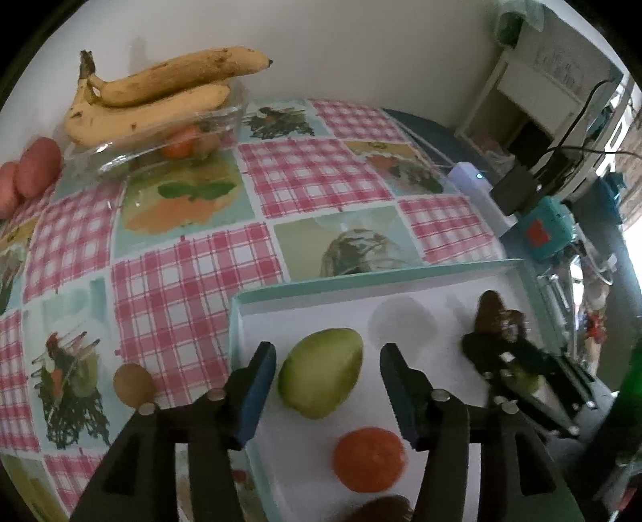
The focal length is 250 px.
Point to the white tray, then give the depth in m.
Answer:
(305,288), 0.139 m

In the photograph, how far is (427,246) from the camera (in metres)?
0.211

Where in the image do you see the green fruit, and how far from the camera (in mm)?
(321,372), 97 mm

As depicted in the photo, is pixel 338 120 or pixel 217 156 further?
pixel 338 120

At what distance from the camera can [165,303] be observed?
134 millimetres

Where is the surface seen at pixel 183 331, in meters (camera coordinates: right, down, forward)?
(-0.087, 0.030, 0.132)

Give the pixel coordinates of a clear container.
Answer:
(161, 149)

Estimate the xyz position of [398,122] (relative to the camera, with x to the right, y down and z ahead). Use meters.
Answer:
(0.123, -0.267, 0.338)

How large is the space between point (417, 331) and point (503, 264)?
134 millimetres

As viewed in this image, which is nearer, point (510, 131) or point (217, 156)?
point (217, 156)

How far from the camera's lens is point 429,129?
1.268 ft

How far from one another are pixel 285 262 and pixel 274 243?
0.016m

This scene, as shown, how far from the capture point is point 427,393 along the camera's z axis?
75mm

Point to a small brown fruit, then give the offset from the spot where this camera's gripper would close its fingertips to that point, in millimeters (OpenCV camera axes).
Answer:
(133, 384), offset (-103, 20, -37)

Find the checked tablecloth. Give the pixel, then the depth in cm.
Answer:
[193,277], 14.5 cm

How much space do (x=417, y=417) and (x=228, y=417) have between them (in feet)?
0.192

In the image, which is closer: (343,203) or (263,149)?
(343,203)

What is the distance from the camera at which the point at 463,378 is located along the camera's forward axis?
16.3 cm

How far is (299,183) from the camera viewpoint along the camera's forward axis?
20.2cm

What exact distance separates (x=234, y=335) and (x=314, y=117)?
0.306 meters

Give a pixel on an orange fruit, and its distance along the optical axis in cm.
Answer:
(369, 459), 9.6 cm

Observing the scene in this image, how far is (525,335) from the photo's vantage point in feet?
0.548

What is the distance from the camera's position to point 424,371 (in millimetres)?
158
